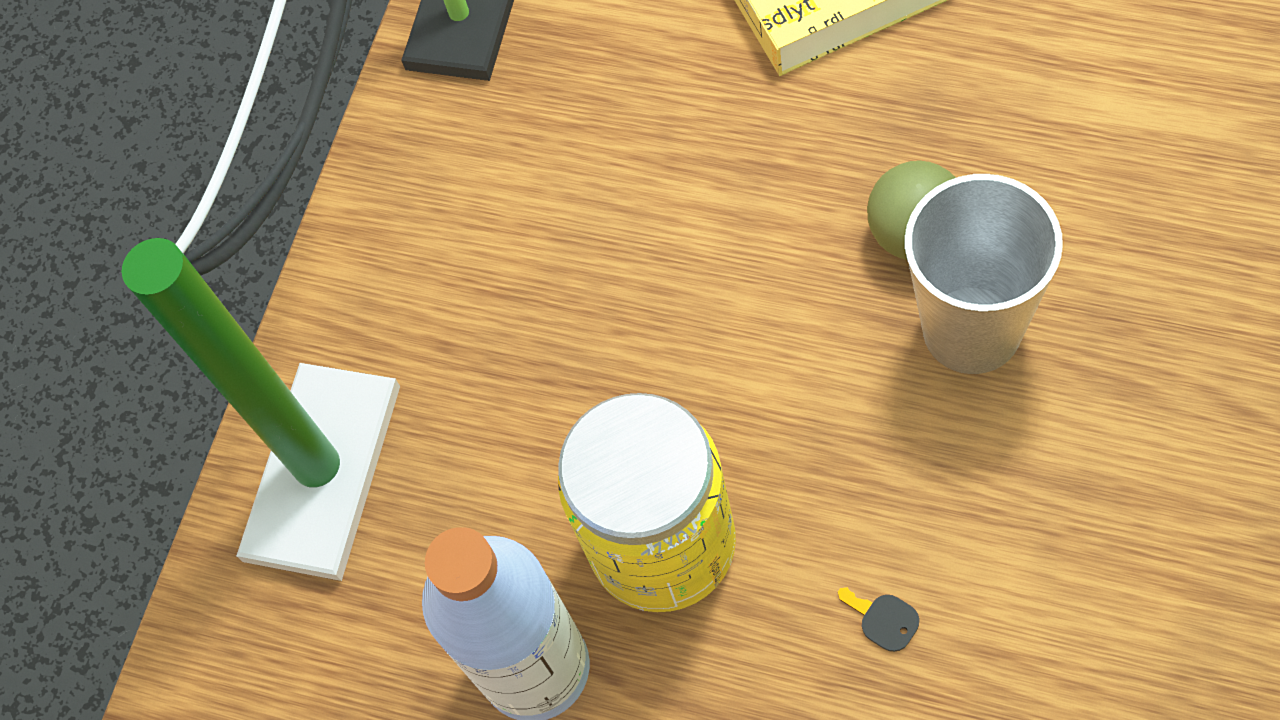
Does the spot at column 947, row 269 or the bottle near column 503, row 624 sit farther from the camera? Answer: spot at column 947, row 269
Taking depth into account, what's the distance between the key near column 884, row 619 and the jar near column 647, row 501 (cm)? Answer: 16.7
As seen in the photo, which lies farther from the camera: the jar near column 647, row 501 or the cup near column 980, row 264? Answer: cup
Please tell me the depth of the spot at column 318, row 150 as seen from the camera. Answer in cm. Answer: 218.0
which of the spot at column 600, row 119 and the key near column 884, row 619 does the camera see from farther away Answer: spot at column 600, row 119
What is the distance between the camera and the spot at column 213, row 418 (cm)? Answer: 204.1
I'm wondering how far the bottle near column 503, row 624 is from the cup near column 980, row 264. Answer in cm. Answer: 35.3
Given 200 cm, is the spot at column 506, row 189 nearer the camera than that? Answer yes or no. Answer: Yes.
